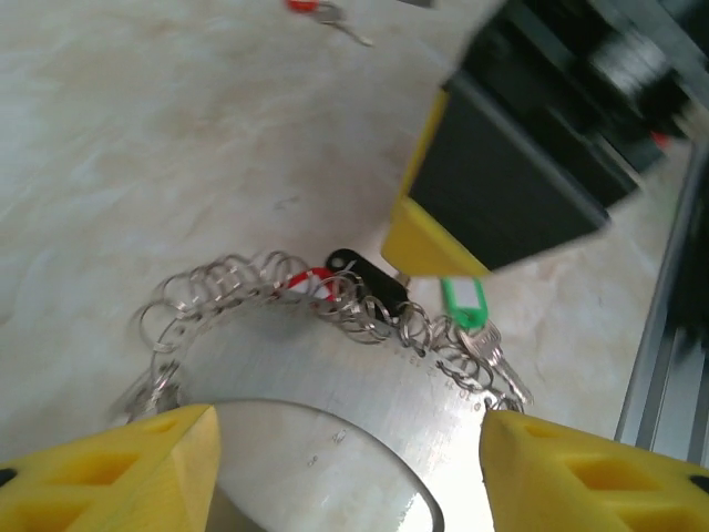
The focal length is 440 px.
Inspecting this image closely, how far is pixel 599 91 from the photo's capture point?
110mm

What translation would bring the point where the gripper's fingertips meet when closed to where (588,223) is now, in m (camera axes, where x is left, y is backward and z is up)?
(-0.066, -0.025, 0.047)

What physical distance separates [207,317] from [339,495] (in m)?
0.098

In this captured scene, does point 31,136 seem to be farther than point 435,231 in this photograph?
Yes

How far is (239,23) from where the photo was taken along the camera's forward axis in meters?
0.299

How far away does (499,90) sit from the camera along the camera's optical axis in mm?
118

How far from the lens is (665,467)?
67 mm

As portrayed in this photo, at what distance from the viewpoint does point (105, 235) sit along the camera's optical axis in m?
0.209

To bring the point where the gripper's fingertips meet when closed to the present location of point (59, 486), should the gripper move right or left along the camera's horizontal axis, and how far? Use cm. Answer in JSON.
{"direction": "left", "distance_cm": 4.2}

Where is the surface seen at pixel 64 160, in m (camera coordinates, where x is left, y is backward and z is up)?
(0.145, -0.221, 0.056)

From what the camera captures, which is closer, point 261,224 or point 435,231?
point 435,231

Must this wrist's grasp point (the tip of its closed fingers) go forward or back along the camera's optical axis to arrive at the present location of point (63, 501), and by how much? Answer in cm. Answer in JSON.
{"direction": "back", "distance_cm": 3.4}

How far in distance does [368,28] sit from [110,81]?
0.190m

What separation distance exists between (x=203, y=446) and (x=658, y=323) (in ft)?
0.957

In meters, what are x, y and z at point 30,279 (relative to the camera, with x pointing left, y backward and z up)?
(0.141, -0.192, -0.005)

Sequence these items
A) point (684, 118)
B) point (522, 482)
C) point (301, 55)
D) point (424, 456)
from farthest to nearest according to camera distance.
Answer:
1. point (301, 55)
2. point (424, 456)
3. point (684, 118)
4. point (522, 482)

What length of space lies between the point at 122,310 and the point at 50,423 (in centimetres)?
5.2

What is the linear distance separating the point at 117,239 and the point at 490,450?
0.192 metres

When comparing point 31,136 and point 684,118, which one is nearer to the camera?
point 684,118

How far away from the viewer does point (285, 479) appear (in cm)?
18.2

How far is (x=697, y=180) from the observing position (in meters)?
0.351

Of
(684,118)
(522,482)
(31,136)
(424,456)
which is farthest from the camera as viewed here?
(31,136)

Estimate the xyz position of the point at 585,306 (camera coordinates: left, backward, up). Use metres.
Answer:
(-0.145, -0.263, -0.022)

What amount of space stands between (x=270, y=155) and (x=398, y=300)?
0.370 feet

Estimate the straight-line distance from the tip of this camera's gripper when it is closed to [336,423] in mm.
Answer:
109

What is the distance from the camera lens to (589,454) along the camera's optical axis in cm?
7.2

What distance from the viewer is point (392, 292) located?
23.0 centimetres
